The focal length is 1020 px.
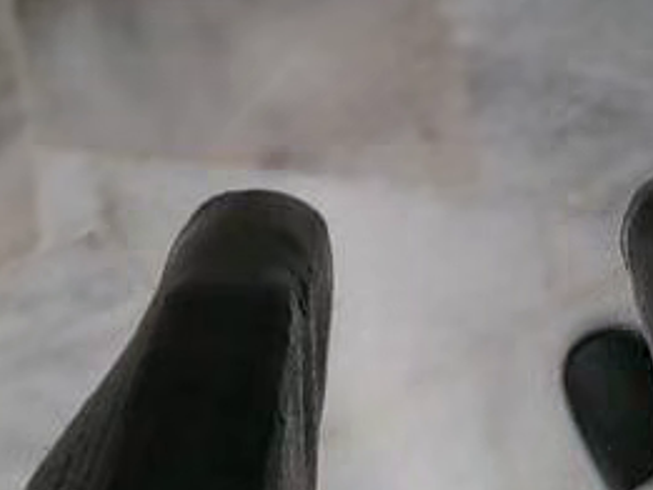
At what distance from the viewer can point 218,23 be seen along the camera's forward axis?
0.693 m

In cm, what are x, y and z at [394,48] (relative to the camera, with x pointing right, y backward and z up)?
(4.5, -65.9, 12.9)

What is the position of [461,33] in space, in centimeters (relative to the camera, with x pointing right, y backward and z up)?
(8.8, -64.6, 13.7)

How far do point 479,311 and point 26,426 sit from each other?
0.343 meters

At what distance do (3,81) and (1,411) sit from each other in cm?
24.0

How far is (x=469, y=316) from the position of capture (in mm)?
658

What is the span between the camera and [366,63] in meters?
0.665

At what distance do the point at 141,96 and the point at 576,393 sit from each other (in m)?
0.356

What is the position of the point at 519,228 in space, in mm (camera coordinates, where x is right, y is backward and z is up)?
(124, -644, 10)

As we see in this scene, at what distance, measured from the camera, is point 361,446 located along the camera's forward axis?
0.686 meters

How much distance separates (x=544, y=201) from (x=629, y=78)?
94 millimetres

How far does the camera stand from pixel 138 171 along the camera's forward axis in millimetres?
718

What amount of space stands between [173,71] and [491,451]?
13.15 inches

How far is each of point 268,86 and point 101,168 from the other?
13.7 centimetres

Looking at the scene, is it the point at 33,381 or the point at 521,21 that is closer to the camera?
the point at 521,21

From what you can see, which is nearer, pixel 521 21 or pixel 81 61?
pixel 521 21

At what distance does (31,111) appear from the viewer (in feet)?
2.439

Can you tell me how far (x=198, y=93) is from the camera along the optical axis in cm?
70.1

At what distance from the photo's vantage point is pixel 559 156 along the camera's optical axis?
2.078ft

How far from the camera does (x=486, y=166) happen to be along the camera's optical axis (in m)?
0.647
